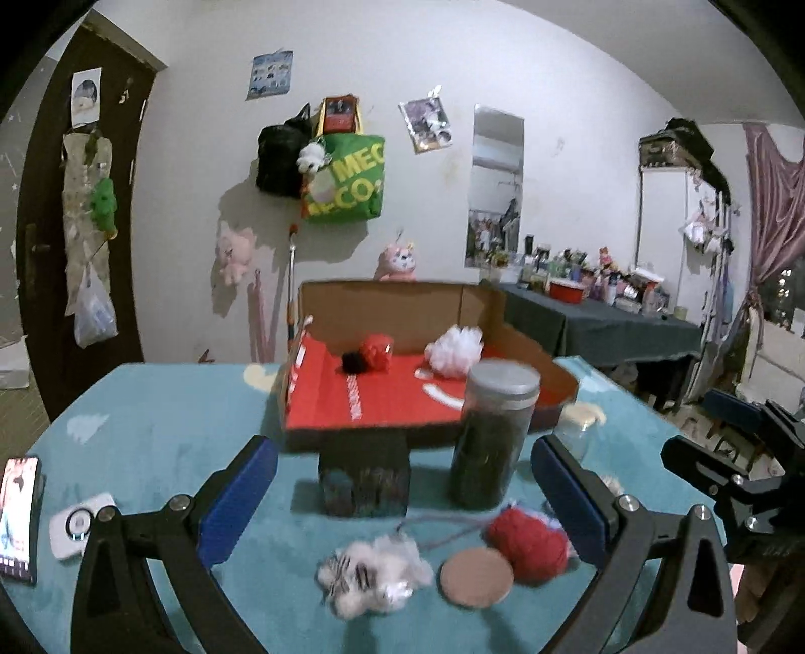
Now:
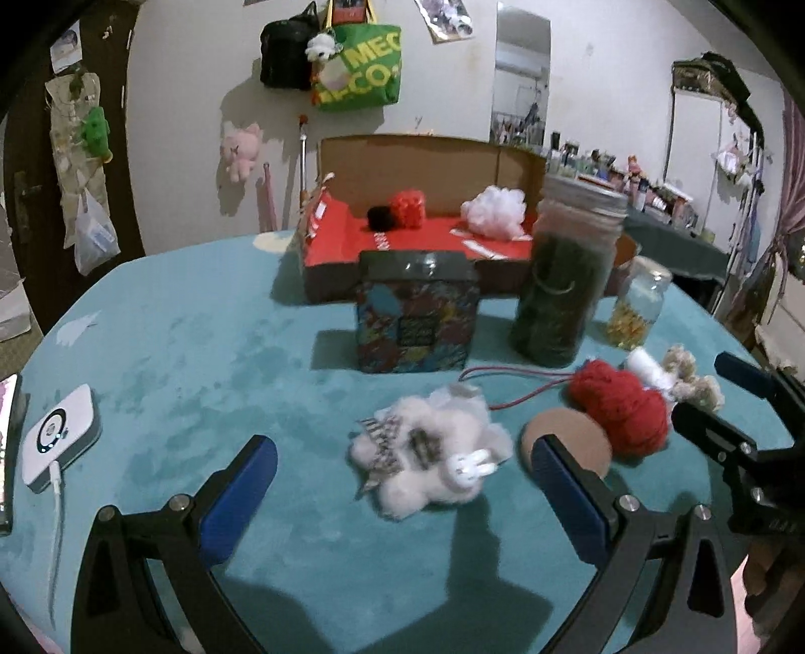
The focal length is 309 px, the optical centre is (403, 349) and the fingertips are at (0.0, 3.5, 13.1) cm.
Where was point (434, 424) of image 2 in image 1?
[372, 563]
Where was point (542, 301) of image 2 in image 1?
[464, 469]
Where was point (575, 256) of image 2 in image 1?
[492, 433]
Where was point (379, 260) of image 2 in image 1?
[338, 439]
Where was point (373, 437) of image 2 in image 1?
[332, 567]
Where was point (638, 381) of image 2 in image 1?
[542, 525]
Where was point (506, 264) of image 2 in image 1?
[448, 425]
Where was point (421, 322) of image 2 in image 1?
[367, 492]
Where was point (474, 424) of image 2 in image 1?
[400, 564]
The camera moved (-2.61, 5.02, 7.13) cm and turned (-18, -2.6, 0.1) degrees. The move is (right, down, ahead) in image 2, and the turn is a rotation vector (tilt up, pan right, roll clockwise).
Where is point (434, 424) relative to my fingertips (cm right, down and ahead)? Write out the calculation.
Match in image 1: (372, 563)
Lens distortion: too large to triangulate
Depth ≈ 13.8 cm
Right of the camera = (x - centre x) · depth / focal length = (434 - 403) · 13.8 / 309 = 1.4 cm
Down from the camera = (y - centre y) · depth / focal length = (424 - 349) · 13.8 / 309 = 3.3 cm
Offset = (right, down, depth) - fingertips = (1.4, 3.3, 13.8) - (0.0, 3.5, 13.1) = (1.4, -0.2, 0.7) cm
Between the fingers? maybe
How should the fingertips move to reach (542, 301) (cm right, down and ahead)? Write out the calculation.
Match in image 1: (464, 469)
Lens distortion: too large to triangulate
Depth ≈ 18.2 cm
Right of the camera ≈ 8.9 cm
Down from the camera ≈ -3.0 cm
Offset = (right, down, depth) - fingertips = (8.9, -3.0, 18.2) - (0.0, 3.5, 13.1) = (8.9, -6.5, 5.1) cm
Between the fingers? no
